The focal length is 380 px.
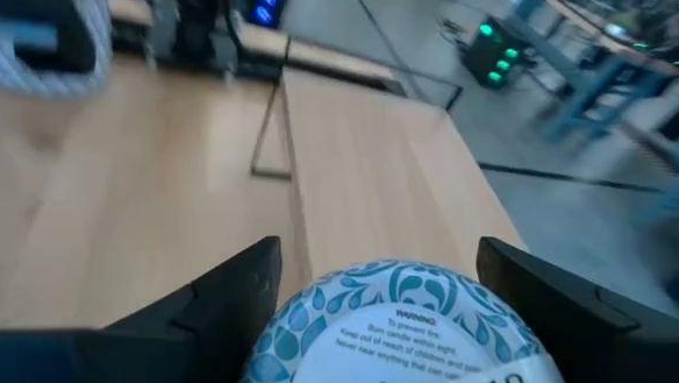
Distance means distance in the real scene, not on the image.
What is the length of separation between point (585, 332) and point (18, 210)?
16.41 inches

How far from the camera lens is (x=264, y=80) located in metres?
0.606

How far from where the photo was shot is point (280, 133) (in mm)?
534

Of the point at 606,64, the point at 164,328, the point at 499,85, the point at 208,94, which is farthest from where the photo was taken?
the point at 499,85

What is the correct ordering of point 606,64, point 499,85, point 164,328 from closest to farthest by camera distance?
point 164,328
point 606,64
point 499,85

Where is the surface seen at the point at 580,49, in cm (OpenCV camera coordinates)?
(223.4, -131.4, 343.0)

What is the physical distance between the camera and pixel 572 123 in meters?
3.273

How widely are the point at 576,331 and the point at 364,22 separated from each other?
3.834 metres

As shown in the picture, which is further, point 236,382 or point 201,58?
point 201,58

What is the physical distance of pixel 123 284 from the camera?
321 mm

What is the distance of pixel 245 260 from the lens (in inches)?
3.48

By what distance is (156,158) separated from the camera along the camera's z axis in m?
0.424

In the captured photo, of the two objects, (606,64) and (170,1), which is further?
(606,64)

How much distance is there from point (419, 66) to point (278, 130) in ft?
9.983

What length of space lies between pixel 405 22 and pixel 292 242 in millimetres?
4060

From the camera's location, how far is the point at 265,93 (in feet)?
1.924

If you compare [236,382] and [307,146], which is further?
[307,146]

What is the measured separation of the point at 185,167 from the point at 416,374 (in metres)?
0.417

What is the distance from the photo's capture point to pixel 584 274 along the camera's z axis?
6.992ft

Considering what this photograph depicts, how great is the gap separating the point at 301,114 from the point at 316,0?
139.87 inches

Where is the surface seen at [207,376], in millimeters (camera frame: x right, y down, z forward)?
(-22, 31, 64)

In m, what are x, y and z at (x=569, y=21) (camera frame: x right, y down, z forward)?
(2.057, -1.521, 3.320)

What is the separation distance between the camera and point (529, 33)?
3.411m
